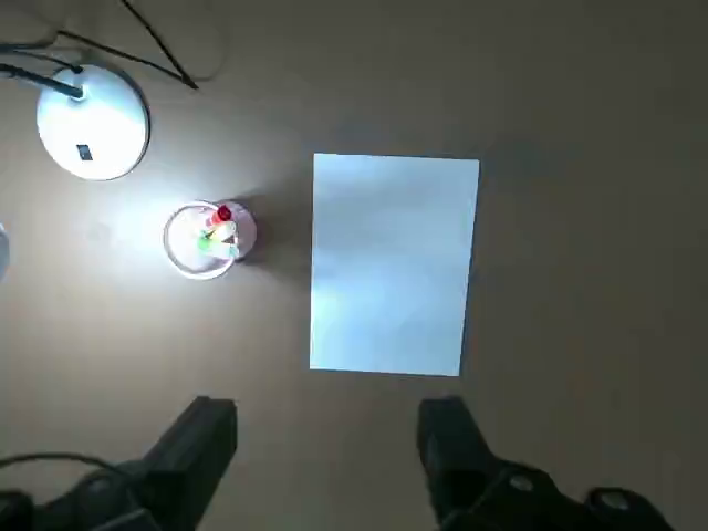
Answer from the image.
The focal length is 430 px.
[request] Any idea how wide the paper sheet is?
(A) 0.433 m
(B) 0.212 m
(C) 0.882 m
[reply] B
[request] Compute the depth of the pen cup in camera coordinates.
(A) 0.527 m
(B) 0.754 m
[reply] A
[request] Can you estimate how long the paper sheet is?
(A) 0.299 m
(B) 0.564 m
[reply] A
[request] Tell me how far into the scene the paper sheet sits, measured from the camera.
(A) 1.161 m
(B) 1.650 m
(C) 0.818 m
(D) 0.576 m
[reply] D
